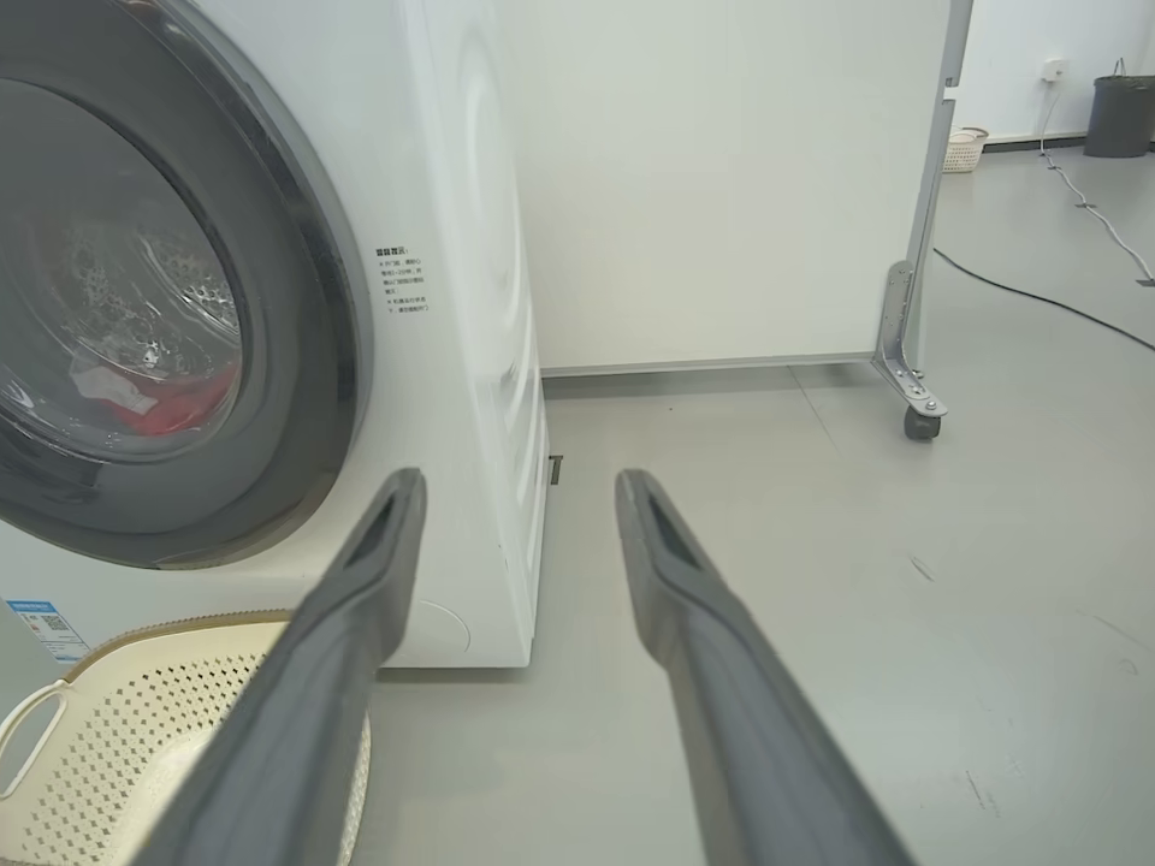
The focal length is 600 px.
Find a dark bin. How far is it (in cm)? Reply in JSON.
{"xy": [1130, 94], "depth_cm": 198.2}
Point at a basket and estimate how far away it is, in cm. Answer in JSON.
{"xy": [146, 695], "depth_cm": 60.3}
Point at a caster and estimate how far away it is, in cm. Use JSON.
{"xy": [922, 425], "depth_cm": 90.6}
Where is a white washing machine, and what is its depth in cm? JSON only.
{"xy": [136, 214], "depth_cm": 45.1}
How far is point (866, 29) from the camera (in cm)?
75.2
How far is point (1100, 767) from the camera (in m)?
0.49
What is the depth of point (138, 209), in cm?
44.6
